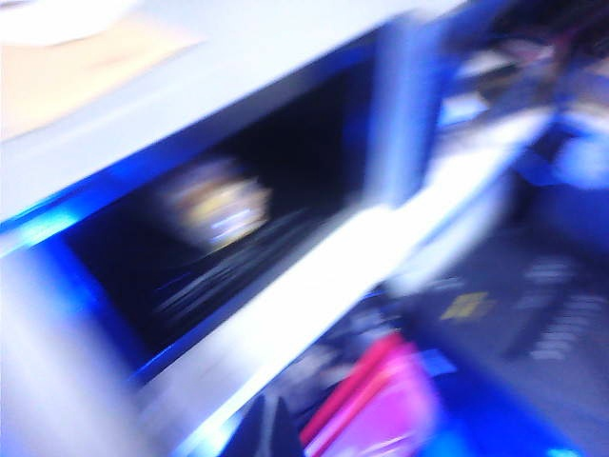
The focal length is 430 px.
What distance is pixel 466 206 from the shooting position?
81.2cm

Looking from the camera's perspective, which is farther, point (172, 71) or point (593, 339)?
point (593, 339)

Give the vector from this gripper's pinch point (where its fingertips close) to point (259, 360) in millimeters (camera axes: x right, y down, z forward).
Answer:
(-48, 102, 368)

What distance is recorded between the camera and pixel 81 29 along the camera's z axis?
0.332m

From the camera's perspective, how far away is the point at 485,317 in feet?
2.440

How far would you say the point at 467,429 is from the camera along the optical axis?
78.6 centimetres

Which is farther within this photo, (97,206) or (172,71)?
(172,71)

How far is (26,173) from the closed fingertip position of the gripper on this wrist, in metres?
0.213

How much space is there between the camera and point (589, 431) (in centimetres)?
62.6

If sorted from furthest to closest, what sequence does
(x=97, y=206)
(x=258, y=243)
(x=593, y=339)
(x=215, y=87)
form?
(x=593, y=339) > (x=258, y=243) > (x=215, y=87) > (x=97, y=206)

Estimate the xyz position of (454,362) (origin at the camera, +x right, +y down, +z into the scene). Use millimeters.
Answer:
(237, 222, 726)

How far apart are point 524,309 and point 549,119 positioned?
1.070 ft

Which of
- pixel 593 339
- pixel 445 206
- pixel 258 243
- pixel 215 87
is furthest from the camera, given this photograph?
pixel 593 339

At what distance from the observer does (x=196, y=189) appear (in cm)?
46.3

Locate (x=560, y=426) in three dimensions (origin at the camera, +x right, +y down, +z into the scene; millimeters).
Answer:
(363, 287, 633)

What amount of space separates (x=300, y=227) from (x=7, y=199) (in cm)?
31.2

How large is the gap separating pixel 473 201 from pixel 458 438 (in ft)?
1.407

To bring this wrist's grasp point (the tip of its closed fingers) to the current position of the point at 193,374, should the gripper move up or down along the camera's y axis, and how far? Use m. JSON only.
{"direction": "down", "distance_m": 0.113}

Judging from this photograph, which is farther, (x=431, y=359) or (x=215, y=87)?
(x=431, y=359)

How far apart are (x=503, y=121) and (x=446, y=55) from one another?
355 millimetres

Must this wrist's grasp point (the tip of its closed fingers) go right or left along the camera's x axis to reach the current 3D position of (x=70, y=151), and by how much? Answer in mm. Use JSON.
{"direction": "left", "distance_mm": 128}

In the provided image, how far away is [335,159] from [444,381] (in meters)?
0.491

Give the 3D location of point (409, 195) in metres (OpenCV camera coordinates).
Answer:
(0.122, -0.043, 0.541)

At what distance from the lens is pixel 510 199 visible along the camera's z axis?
2.927 ft

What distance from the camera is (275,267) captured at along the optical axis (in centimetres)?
47.1

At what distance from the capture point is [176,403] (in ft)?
1.423

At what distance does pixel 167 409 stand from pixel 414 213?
38.3cm
